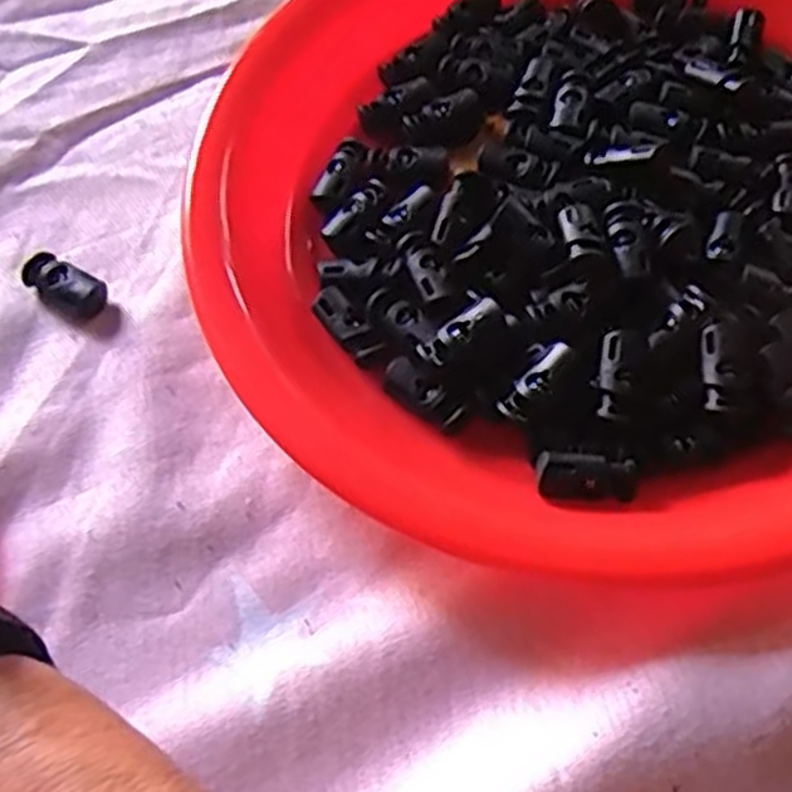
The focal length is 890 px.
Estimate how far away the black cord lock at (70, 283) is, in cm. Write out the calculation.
Edge pixels: (22, 266), (105, 310)
Real size ≈ 3.0 cm
Size in pixels = sqrt((105 - 22)^2 + (310 - 266)^2) = 94 px
Distance from the camera = focal length * real size / size in pixels = 890 * 3.0 / 94 = 28.4 cm
